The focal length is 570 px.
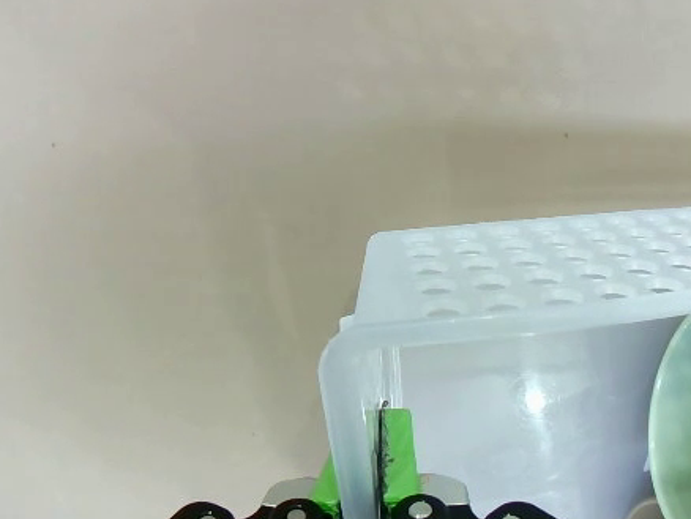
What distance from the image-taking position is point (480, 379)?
200mm

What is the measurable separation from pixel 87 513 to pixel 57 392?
0.089m

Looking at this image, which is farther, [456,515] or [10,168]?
[10,168]

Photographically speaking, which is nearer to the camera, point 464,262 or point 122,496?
point 464,262

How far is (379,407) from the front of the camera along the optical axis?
0.137 metres

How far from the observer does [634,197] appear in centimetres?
18.0

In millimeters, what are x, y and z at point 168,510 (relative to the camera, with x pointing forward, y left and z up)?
(265, 92, -128)

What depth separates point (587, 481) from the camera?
0.700 feet

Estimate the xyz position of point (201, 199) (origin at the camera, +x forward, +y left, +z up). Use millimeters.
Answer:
(198, 51, 21)

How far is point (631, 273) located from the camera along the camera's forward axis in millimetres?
109

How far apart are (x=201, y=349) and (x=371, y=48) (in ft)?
0.433

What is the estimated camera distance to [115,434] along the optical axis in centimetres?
24.9

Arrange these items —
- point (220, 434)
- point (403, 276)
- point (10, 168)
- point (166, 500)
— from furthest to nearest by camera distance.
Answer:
point (166, 500)
point (220, 434)
point (10, 168)
point (403, 276)

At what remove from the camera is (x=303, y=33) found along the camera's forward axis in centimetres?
17.2

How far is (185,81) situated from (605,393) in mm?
189

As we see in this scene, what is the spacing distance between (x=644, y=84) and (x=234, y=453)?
22.2cm

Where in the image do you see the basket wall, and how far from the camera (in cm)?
[606, 261], 11.7 cm

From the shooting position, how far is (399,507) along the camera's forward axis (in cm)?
10.1
